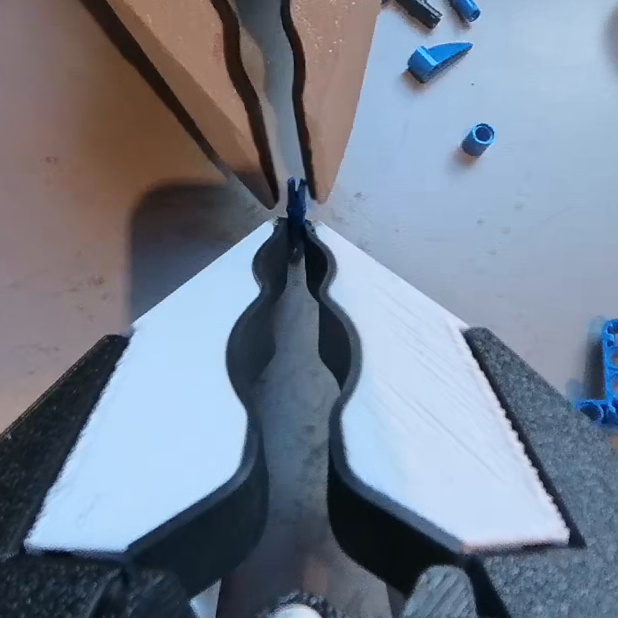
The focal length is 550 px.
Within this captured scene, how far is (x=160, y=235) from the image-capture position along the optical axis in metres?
0.15

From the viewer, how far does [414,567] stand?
0.07 m

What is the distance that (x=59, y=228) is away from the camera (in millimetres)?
151

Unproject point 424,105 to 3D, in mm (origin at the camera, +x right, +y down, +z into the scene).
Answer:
(36, -64, 172)

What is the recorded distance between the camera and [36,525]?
66 millimetres

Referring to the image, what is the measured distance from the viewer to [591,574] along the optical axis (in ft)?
0.21

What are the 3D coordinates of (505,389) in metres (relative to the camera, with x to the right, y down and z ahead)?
(0.030, 0.012, 0.086)

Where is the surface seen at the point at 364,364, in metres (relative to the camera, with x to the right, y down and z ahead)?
(0.009, 0.009, 0.090)

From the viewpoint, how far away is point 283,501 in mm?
144

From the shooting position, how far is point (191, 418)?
0.263 ft

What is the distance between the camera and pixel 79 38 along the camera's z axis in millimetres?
163

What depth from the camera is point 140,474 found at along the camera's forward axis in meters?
0.07
